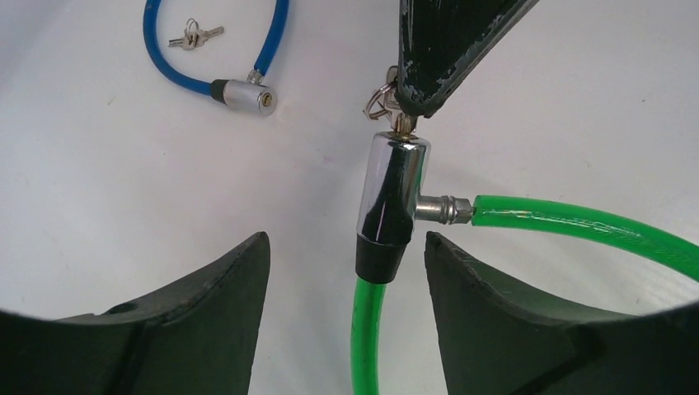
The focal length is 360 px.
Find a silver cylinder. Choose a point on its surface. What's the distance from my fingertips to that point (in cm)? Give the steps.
Where the fingertips would meet: at (347, 240), depth ~ 14.9 cm
Silver cylinder: at (399, 155), depth ~ 11.5 cm
Forward = object depth - fingertip depth = 11.5 - 14.9 = -3.4 cm
Right of the fingertips ~ 1.7 cm
Down from the fingertips ~ -3.2 cm
Straight-line distance = sqrt(forward**2 + right**2 + down**2) = sqrt((-3.4)**2 + 1.7**2 + (-3.2)**2) = 5.0 cm
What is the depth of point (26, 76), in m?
0.46
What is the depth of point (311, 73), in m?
0.31
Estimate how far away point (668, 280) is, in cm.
19.6
